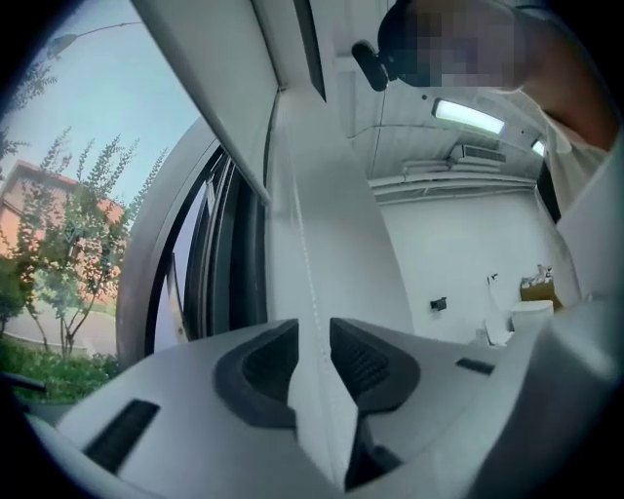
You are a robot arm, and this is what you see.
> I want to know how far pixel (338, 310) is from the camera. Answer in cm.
21.3 centimetres.
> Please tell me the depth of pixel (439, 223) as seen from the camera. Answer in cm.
177.3 centimetres.
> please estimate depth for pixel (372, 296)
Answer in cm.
21.0 centimetres.
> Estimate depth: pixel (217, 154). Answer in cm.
30.1 centimetres.
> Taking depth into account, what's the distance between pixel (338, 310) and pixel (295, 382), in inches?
5.4 inches.
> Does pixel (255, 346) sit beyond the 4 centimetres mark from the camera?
Yes.
